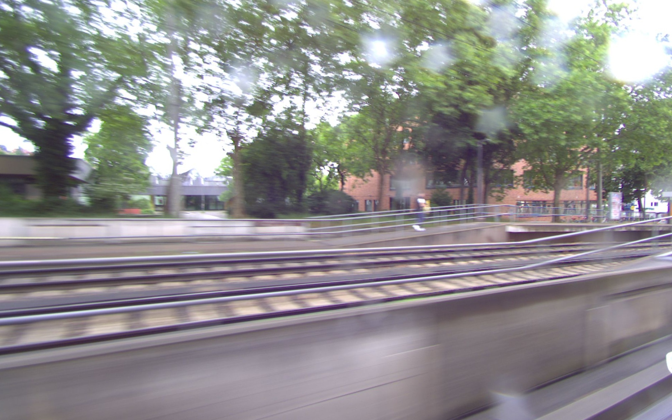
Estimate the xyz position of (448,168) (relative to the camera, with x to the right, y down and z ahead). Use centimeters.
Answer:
(814, -285, 2548)

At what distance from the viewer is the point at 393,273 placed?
824 centimetres

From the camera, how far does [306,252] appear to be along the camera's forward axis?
10631 millimetres

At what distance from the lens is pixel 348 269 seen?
910 centimetres

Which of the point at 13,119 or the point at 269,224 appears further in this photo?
the point at 13,119

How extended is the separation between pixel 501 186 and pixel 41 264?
37.9 m

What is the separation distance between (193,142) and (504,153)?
22252 millimetres

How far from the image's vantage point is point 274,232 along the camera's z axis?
13.3 meters

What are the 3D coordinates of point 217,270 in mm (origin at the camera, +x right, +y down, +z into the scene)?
(-2644, 1289, 7912)

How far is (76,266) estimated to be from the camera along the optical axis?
7834 millimetres

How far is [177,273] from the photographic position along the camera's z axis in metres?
7.50

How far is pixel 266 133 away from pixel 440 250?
15.9m

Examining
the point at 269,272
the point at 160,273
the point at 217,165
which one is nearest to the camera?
the point at 160,273

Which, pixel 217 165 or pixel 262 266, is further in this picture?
pixel 217 165

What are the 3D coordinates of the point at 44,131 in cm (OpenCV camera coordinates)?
(-1911, -491, 2349)

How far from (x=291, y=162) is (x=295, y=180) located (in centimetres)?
148

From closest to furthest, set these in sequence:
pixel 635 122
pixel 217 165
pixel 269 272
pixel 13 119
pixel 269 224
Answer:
pixel 269 272 < pixel 269 224 < pixel 13 119 < pixel 635 122 < pixel 217 165

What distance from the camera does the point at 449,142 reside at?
901 inches

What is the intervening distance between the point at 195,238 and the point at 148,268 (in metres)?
3.58

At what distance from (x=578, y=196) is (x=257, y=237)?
183 ft

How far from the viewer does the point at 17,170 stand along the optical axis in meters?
29.5

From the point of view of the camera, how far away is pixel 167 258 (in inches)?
362

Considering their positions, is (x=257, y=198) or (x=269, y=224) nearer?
(x=269, y=224)
